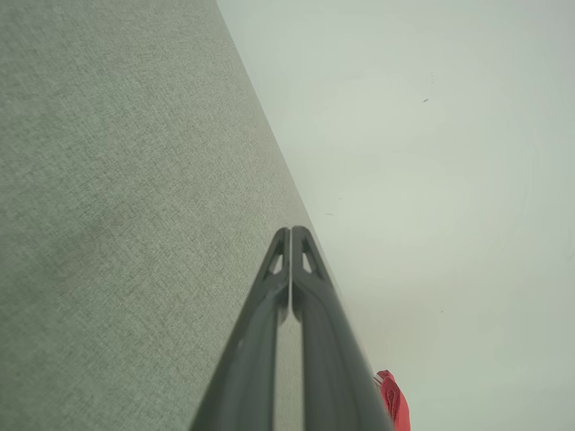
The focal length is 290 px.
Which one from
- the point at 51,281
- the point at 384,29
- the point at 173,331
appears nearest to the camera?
the point at 51,281

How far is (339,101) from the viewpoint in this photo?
540 mm

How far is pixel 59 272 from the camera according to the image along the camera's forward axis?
14.1 centimetres

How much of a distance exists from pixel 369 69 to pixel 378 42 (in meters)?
0.04

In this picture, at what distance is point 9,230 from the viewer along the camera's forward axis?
12.6 cm

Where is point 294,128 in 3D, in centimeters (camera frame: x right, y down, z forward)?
(1.5, -16.9, 57.3)

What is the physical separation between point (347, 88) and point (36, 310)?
537mm

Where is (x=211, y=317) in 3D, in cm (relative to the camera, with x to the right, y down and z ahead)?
(-5.7, 7.7, 21.6)

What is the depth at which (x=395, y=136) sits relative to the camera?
1.730ft

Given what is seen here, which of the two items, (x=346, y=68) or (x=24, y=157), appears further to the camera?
(x=346, y=68)

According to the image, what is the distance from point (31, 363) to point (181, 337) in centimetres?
8.6

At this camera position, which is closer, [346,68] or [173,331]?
[173,331]

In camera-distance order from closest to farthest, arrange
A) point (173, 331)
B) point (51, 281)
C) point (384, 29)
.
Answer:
point (51, 281)
point (173, 331)
point (384, 29)

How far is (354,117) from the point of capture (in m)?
0.54

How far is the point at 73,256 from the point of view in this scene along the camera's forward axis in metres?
0.15

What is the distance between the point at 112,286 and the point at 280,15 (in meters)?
0.52

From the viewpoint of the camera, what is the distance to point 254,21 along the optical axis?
1.671 feet

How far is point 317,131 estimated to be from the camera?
56.0cm

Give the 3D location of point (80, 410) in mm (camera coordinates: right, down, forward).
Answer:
(-99, 94, 131)

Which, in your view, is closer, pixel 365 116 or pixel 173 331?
pixel 173 331

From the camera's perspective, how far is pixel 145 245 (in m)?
0.19

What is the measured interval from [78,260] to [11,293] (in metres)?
0.03

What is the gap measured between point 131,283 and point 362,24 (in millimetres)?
530
